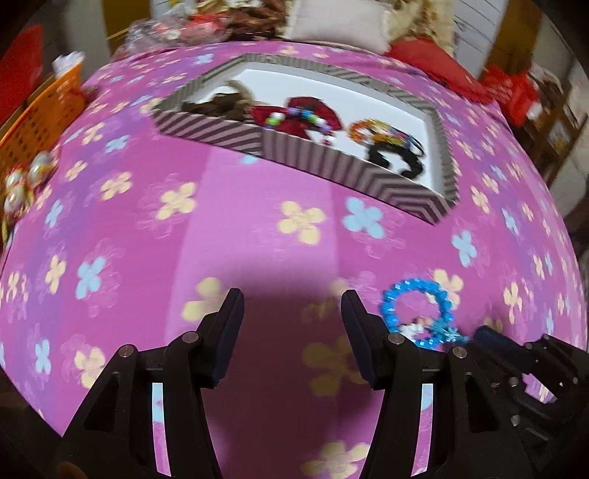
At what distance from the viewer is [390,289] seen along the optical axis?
0.503ft

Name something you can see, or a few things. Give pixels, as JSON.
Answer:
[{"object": "bracelet", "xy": [416, 285]}]

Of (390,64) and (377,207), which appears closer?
(377,207)

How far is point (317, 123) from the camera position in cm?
21.6

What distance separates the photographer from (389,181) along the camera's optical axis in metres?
0.17

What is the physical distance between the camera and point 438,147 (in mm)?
218

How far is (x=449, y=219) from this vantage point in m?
0.19

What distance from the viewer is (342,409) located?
0.368 ft

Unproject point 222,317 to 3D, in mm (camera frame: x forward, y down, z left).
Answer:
(91, 33, 30)

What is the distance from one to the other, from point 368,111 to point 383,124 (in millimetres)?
51

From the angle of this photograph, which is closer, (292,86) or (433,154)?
(433,154)

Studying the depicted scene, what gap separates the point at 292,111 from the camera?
19.9 centimetres

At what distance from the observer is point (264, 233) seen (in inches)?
6.58

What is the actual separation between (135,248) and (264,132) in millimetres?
143

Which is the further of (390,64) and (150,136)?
(390,64)

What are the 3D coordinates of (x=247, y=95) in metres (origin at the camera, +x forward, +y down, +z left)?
(0.222, -0.169, 0.052)

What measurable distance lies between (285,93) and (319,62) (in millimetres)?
88

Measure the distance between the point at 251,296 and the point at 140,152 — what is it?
0.21m
